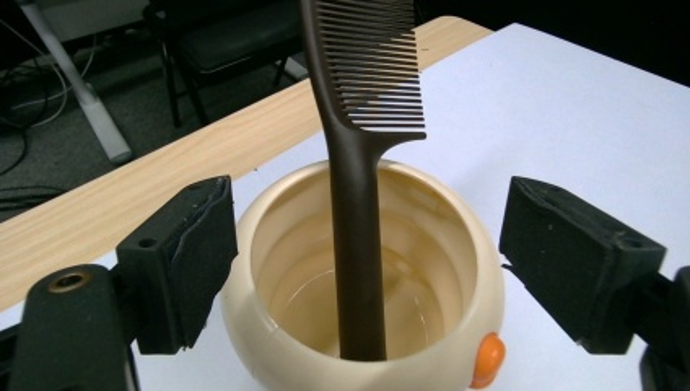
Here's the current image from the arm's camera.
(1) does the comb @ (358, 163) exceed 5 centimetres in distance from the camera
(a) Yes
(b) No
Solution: a
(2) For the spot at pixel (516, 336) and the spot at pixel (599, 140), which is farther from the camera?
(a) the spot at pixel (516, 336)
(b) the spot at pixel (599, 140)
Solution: b
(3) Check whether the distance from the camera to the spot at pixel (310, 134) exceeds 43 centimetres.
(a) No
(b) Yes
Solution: a
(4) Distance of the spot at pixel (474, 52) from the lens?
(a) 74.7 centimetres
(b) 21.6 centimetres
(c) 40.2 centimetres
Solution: c
